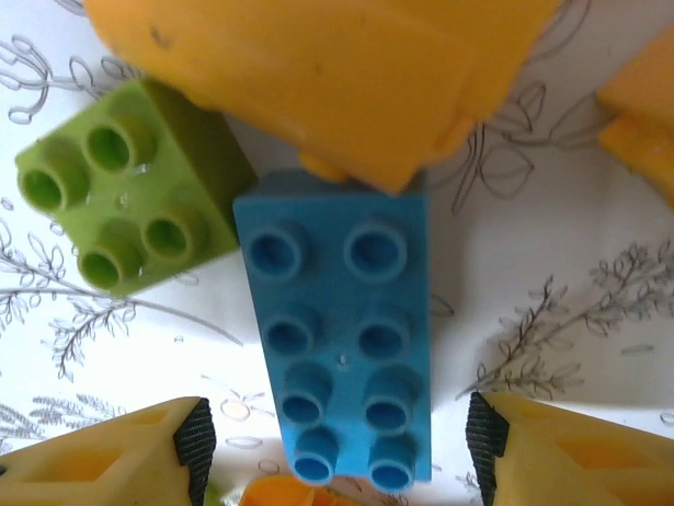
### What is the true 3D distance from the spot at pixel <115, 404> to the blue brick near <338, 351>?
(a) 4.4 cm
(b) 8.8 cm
b

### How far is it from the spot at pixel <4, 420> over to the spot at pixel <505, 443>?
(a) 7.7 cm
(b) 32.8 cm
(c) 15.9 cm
c

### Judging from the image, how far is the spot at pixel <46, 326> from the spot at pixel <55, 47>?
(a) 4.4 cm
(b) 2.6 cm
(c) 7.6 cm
c

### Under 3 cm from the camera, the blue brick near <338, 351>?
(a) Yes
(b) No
b

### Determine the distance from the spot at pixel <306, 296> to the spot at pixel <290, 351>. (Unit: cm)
1.1 cm

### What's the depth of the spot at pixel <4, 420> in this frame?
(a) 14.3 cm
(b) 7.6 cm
a

